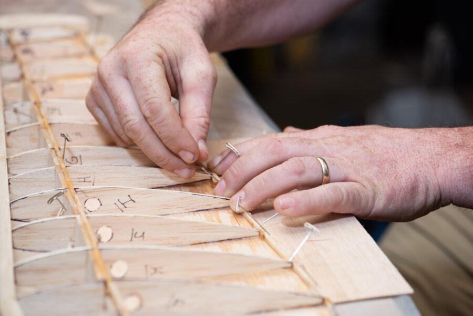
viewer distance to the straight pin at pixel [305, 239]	40 cm
